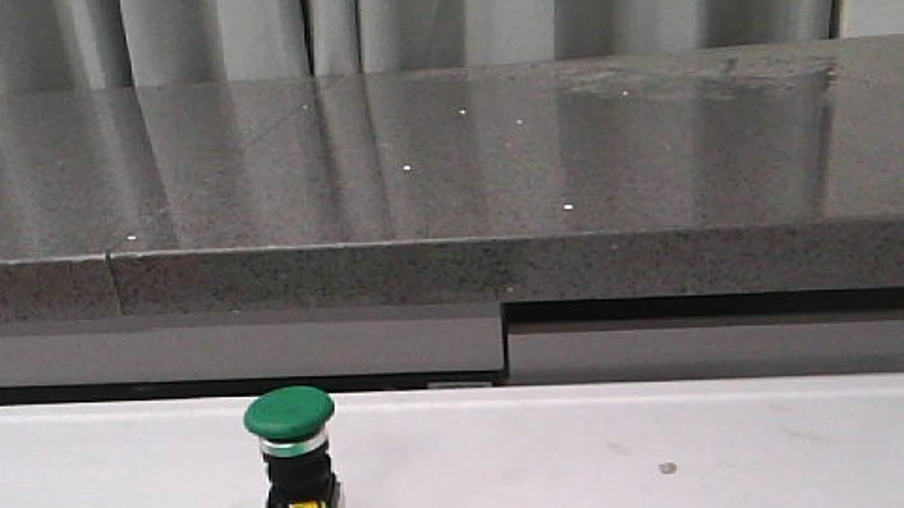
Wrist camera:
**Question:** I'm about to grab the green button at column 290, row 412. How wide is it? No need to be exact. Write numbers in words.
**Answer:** four centimetres

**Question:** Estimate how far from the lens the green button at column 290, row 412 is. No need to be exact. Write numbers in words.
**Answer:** thirty-nine centimetres

